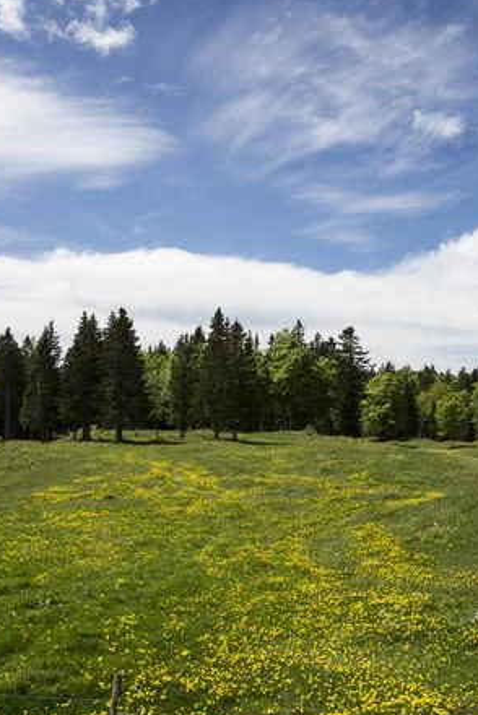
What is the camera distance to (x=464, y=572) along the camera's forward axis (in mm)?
27120

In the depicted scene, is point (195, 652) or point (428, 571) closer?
point (195, 652)

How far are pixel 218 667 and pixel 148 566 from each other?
11998 mm

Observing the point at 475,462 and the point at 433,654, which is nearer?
the point at 433,654

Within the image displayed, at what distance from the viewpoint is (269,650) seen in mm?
19835

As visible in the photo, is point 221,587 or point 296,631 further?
point 221,587

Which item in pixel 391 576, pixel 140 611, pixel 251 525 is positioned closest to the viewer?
pixel 140 611

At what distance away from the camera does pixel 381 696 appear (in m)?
16.1

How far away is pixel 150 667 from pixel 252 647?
3.86 m

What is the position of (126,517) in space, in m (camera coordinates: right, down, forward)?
(-8.63, 12.43, 42.21)

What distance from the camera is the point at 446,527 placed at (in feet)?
113

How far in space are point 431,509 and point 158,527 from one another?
1965 centimetres

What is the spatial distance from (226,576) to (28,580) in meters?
9.77

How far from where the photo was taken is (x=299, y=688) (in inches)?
677

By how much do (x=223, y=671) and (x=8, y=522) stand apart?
91.8 ft

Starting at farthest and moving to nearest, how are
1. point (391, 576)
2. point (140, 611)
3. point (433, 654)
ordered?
point (391, 576), point (140, 611), point (433, 654)

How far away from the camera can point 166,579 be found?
2779 cm

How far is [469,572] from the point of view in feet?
88.7

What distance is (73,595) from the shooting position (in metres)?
25.0

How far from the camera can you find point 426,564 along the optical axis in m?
29.2

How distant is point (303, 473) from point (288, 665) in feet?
130

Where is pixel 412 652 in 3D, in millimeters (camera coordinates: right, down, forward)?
(6122, 10500, 18985)

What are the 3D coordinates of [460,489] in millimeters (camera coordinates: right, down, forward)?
(19571, 11867, 48082)
